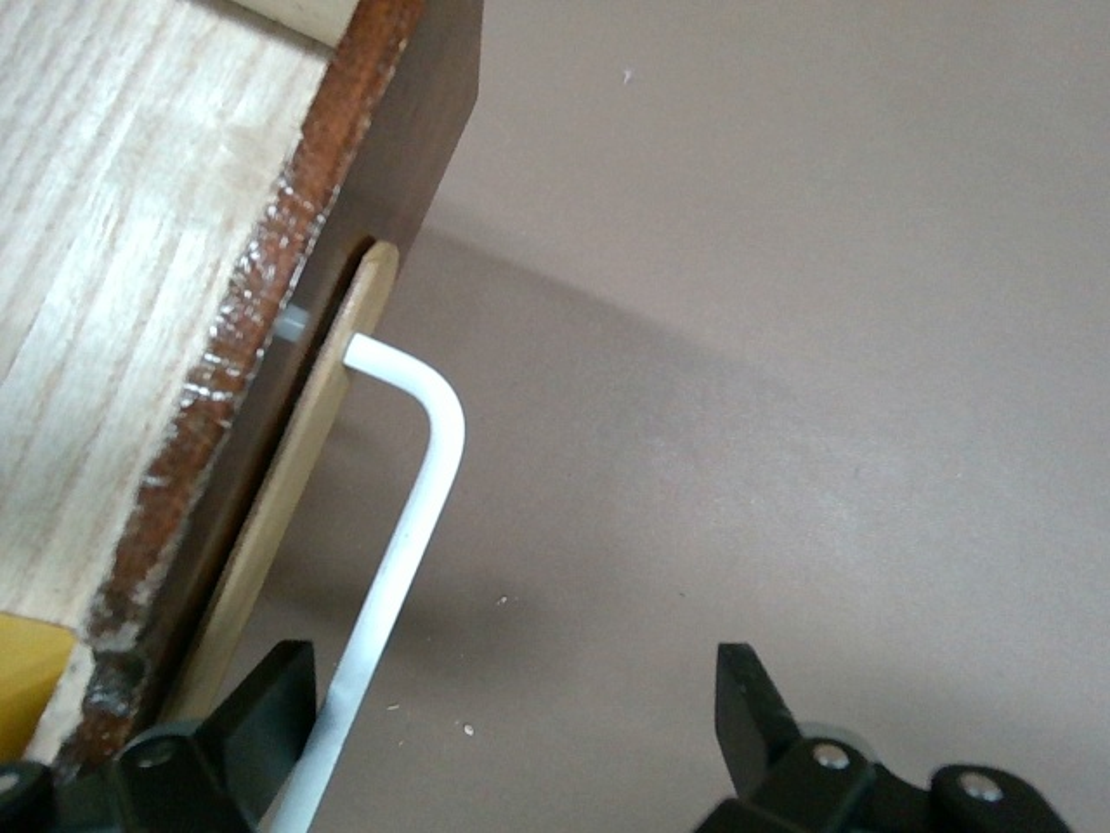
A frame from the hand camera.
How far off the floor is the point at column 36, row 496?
Around 10.5 cm
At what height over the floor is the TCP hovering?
Around 11.7 cm
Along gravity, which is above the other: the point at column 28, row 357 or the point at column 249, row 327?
The point at column 249, row 327
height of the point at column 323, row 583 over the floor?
Around 0.0 cm
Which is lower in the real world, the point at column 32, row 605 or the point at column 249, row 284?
The point at column 32, row 605
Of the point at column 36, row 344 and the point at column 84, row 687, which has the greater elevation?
The point at column 84, row 687
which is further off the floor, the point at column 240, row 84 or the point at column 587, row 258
The point at column 240, row 84
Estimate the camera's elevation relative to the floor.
Around 28.5 cm
